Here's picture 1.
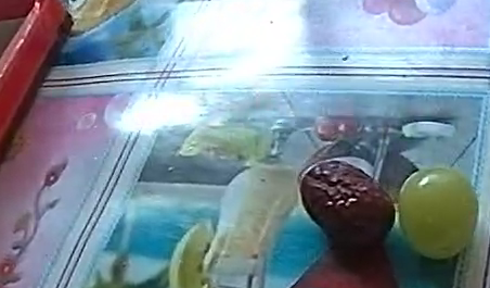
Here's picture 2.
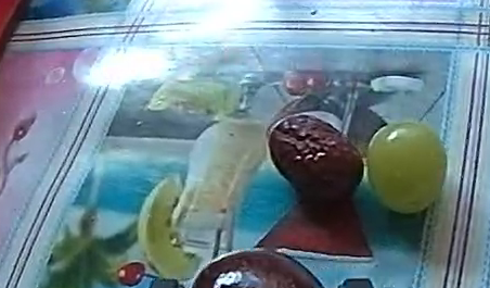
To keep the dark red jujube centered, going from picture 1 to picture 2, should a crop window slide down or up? up
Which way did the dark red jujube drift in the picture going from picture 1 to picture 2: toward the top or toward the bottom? toward the top
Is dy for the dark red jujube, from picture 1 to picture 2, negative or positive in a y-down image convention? negative
